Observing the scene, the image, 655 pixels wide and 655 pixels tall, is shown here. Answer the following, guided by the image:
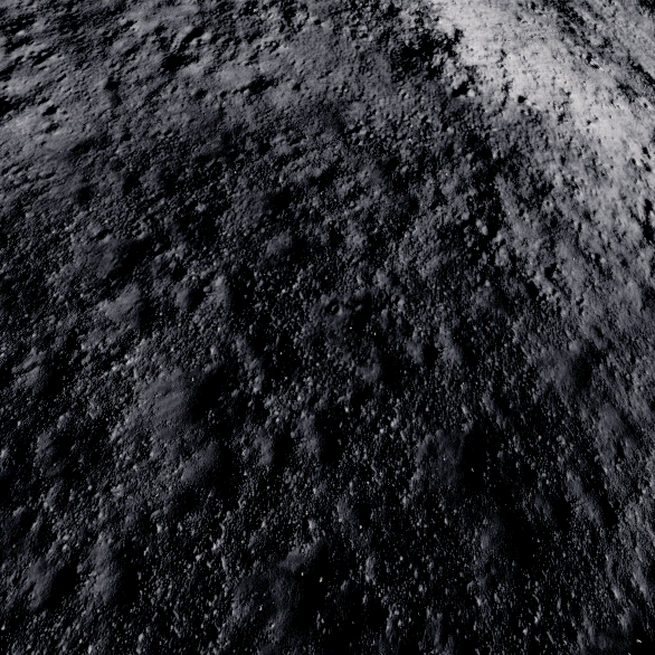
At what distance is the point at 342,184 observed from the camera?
11222mm

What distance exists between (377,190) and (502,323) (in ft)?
18.0

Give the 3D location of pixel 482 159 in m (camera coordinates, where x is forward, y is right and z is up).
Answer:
(13.47, 5.71, 6.22)

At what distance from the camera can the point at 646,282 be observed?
11.7 m

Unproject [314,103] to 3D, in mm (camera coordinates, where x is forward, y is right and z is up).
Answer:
(12955, -481, 8053)

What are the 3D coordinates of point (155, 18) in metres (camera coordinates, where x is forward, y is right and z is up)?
(13.37, -6.44, 11.57)

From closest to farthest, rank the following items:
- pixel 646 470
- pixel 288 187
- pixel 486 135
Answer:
pixel 646 470 < pixel 288 187 < pixel 486 135

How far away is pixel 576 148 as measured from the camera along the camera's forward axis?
51.8 feet

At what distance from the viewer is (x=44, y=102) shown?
1054cm

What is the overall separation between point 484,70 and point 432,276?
14289mm

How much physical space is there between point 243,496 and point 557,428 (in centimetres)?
713

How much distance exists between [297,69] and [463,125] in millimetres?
6783

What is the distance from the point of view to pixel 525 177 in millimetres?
13480

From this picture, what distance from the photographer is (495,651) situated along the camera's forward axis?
6125 millimetres

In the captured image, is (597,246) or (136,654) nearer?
(136,654)

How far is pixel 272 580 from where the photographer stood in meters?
6.15

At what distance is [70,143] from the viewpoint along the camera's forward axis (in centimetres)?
1007

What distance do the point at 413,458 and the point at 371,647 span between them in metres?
3.22

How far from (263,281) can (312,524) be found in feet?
18.5

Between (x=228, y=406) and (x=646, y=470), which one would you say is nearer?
(x=228, y=406)

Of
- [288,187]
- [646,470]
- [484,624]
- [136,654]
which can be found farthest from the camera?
[288,187]

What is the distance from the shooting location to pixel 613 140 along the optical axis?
58.0ft

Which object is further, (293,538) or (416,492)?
(416,492)
